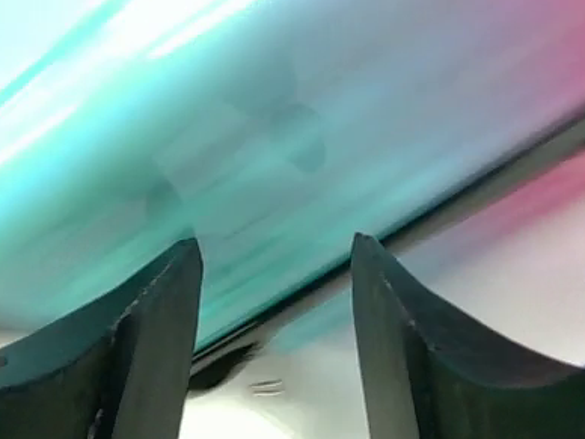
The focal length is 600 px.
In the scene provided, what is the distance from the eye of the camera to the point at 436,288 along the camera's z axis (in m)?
0.28

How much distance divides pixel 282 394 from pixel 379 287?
0.727 feet

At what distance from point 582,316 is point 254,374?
0.17 meters

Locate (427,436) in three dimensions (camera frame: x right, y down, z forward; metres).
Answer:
(0.016, 0.026, 0.069)

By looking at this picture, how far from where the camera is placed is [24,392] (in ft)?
0.19

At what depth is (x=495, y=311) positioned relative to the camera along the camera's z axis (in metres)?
0.27

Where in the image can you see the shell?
(266, 2)

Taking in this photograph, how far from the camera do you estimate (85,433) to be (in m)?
0.07

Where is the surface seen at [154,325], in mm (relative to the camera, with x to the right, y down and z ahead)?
(-24, 18, 102)

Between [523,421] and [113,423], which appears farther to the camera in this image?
[113,423]

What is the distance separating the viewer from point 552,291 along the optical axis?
0.849 feet

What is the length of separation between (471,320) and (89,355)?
0.183 feet

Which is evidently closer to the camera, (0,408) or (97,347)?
(0,408)

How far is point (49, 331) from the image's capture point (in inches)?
3.43

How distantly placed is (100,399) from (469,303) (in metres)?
0.23

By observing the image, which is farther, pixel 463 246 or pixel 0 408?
pixel 463 246

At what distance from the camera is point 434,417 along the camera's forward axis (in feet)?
0.21

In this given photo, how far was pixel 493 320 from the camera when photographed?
0.27m
